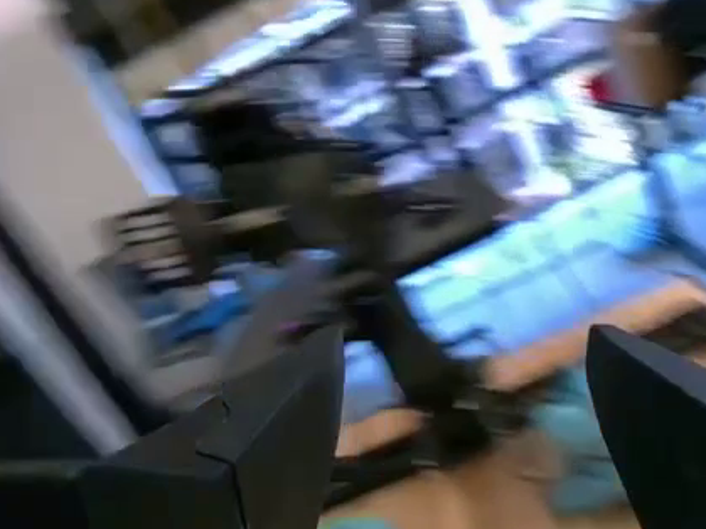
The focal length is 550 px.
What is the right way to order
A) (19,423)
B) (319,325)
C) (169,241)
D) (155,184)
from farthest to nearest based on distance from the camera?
(155,184) → (19,423) → (319,325) → (169,241)

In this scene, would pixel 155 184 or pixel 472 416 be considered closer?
pixel 472 416

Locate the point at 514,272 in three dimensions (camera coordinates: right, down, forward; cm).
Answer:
(98.0, 4.5, 320.7)

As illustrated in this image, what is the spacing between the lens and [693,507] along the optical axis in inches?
2.66

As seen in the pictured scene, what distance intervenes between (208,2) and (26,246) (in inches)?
128.12

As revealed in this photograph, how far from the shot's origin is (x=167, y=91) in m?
3.68

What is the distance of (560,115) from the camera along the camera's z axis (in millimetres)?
3425

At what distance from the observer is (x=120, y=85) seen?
3700mm

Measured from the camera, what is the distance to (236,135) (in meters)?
0.38

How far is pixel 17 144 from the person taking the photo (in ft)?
11.13

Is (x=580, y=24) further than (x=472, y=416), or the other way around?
(x=580, y=24)

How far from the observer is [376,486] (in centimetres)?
75.8

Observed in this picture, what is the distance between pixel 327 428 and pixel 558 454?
53.6cm

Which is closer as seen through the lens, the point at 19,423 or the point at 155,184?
the point at 19,423

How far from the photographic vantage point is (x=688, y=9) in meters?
1.89

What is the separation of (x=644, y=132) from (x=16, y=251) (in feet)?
8.64

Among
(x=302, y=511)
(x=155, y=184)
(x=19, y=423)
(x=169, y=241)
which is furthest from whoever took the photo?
(x=155, y=184)

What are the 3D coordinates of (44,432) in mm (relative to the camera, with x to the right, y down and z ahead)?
(-1321, 725, 2549)

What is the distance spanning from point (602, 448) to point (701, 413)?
0.52 m

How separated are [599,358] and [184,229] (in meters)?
0.30

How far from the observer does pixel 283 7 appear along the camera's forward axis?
342.4 cm

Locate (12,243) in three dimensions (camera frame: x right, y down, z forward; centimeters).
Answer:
(-37.9, -2.4, 66.3)

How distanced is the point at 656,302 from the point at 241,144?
67.5cm
